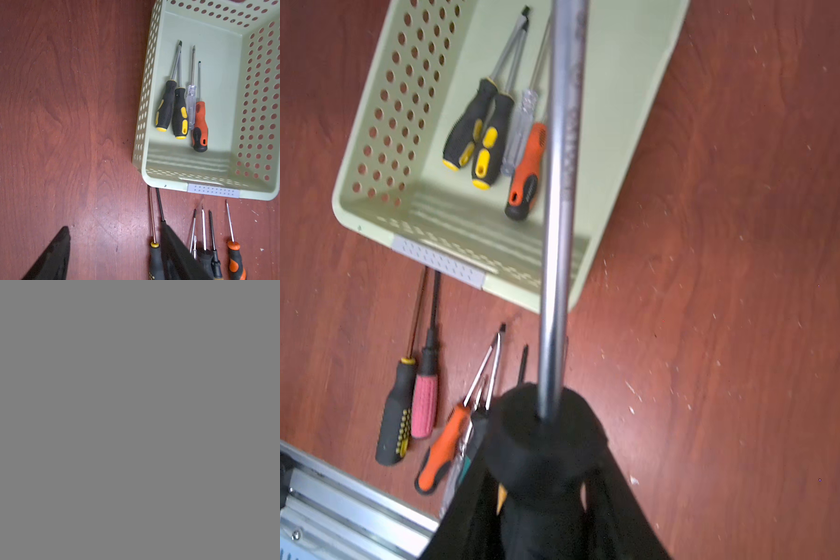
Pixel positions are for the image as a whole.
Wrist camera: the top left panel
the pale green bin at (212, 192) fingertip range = 0.180 m
